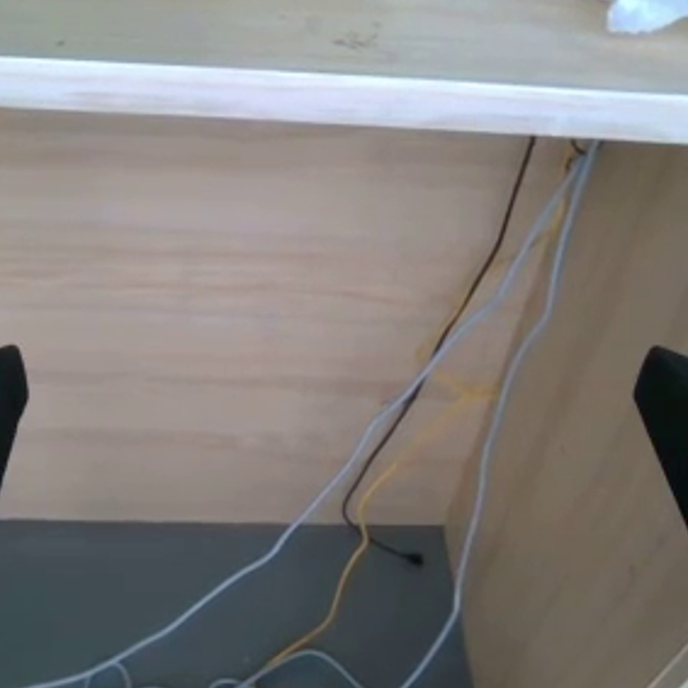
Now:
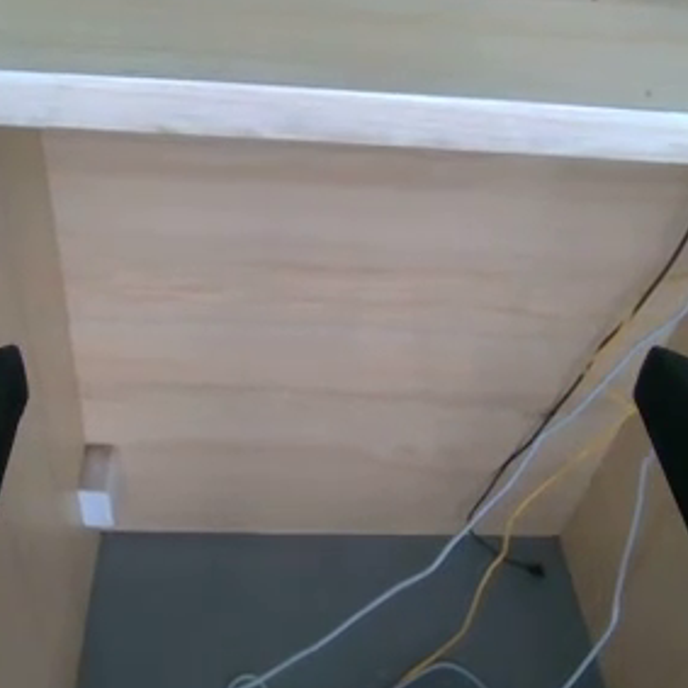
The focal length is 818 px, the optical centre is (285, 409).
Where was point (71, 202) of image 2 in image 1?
out of view
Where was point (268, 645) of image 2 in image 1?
[134, 629]
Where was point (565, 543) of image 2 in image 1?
[447, 532]
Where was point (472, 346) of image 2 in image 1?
[315, 331]
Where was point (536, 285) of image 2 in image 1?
[366, 269]
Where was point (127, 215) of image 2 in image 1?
out of view
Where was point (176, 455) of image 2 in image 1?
[41, 440]
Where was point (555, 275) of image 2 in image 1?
[384, 259]
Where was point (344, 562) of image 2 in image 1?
[220, 550]
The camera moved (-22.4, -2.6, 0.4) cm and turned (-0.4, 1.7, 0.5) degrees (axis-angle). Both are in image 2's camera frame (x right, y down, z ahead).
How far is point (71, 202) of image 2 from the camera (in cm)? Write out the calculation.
Match in image 1: out of view, so can't triangulate
Depth by eye ≈ 82.5 cm
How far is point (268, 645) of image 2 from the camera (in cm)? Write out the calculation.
Match in image 1: (134, 629)
Lens distortion: small
With the camera's turn undone = (134, 629) rotated by (0.4, -1.7, -0.5) degrees = (111, 626)
Disparity in x = 111 − 268 = -157 px
Pixels from centre = 111 − 285 = -174 px
Depth = (focal length × move right − pixels from centre × move ahead) ÷ disparity = (818 × (-22.4) − (-174) × 0.4) ÷ (-157) = (-18323.2 − (-69.6)) ÷ (-157) = -18253.6 ÷ (-157) = 116.3 cm
